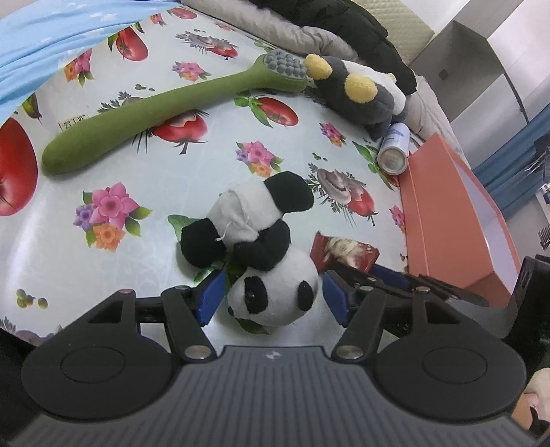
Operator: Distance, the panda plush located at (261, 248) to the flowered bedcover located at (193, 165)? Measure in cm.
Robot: 13 cm.
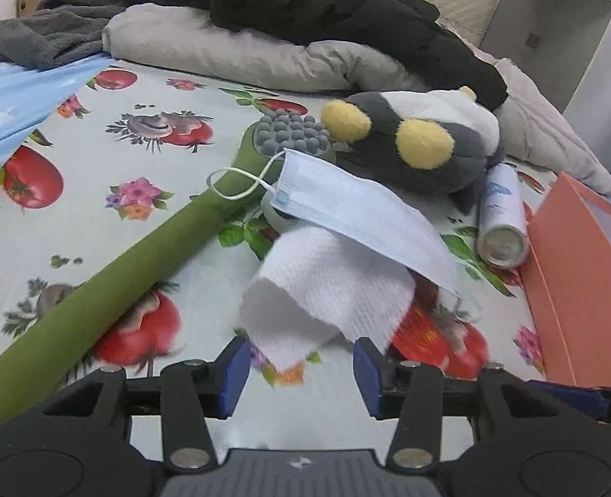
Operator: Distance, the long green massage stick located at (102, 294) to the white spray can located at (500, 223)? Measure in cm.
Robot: 38 cm.
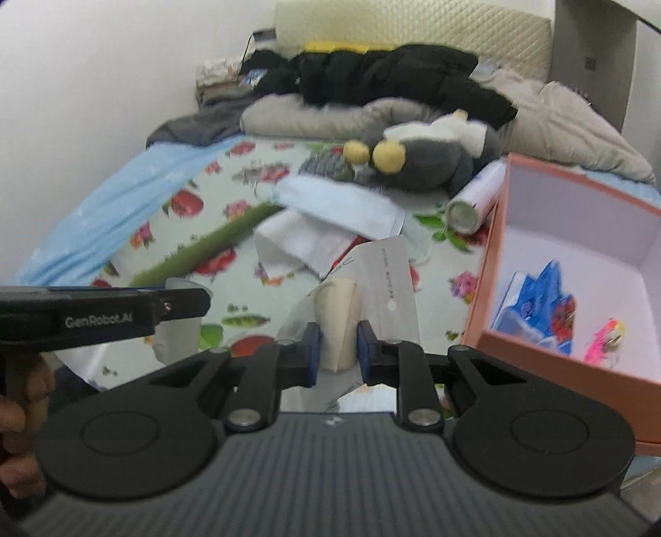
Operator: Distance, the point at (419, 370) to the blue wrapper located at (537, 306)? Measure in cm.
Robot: 24 cm.
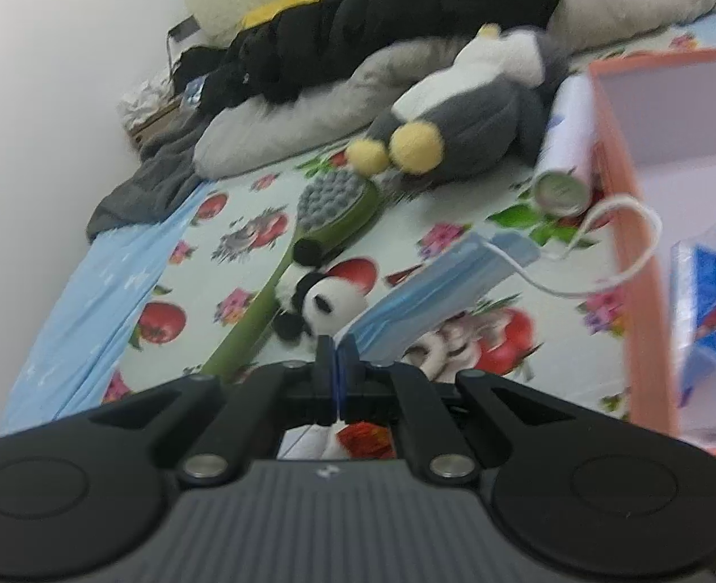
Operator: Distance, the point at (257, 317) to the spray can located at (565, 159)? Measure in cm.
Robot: 34 cm.
